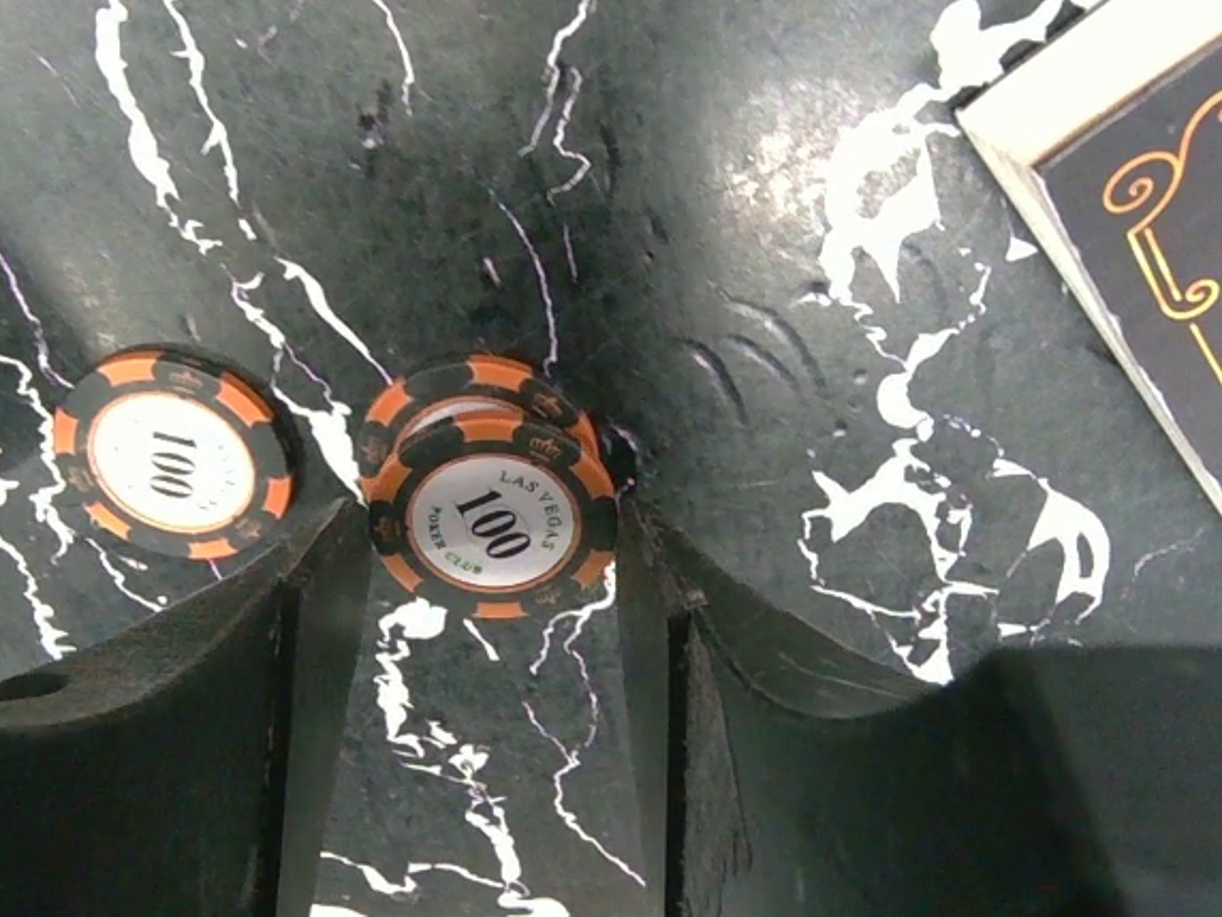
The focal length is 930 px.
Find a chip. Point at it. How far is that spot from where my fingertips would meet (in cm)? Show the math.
Where the fingertips would meet: pixel (486, 523), depth: about 14.9 cm
Chip: pixel (171, 458), depth: about 15.5 cm
Forward = object depth - fingertip depth = 15.5 - 14.9 = 0.6 cm
Right of the fingertips: about -5.3 cm
Down from the fingertips: about -1.0 cm
Straight-line distance = sqrt(forward^2 + right^2 + down^2) = sqrt(0.6^2 + (-5.3)^2 + (-1.0)^2) = 5.4 cm
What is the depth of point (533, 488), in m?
0.138
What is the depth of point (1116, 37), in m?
0.109
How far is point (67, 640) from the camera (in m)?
0.180
